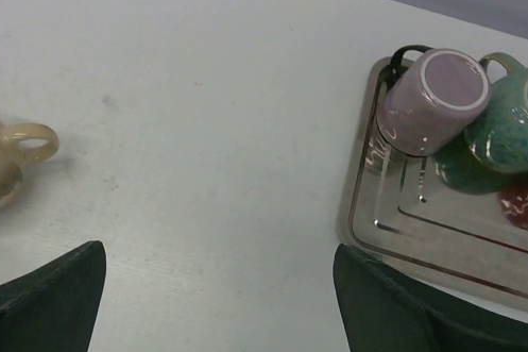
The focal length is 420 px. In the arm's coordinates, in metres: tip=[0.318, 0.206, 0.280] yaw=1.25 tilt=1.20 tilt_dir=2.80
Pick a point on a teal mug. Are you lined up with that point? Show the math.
Teal mug: at (521, 134)
Where the gripper would land if lowered straight down: (204, 309)
Offset right in the image ~ 0.309 m
Offset up in the image ~ 0.164 m
Image right, in the arm's axes = (cos(yaw), sin(yaw)) = (cos(1.25), sin(1.25)) = (0.315, 0.949)
Image up, in the arm's axes = (-sin(yaw), cos(yaw)) = (-0.949, 0.315)
Move = offset right * image right + offset up * image up = 0.309 * (0.315, 0.949) + 0.164 * (-0.949, 0.315) = (-0.058, 0.345) m
Goal = tip + move = (0.318, 0.206) + (-0.058, 0.345) = (0.260, 0.551) m
Length of the move = sqrt((-0.058)**2 + 0.345**2) = 0.350 m
Lined up (within 0.02 m)? 0.350 >= 0.02, so no
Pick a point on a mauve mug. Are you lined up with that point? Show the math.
Mauve mug: at (443, 91)
Where the gripper would land if lowered straight down: (204, 309)
Offset right in the image ~ 0.228 m
Offset up in the image ~ 0.201 m
Image right, in the arm's axes = (cos(yaw), sin(yaw)) = (cos(1.25), sin(1.25)) = (0.315, 0.949)
Image up, in the arm's axes = (-sin(yaw), cos(yaw)) = (-0.949, 0.315)
Move = offset right * image right + offset up * image up = 0.228 * (0.315, 0.949) + 0.201 * (-0.949, 0.315) = (-0.119, 0.280) m
Goal = tip + move = (0.318, 0.206) + (-0.119, 0.280) = (0.199, 0.486) m
Length of the move = sqrt((-0.119)**2 + 0.280**2) = 0.304 m
Lined up (within 0.02 m)? 0.304 >= 0.02, so no
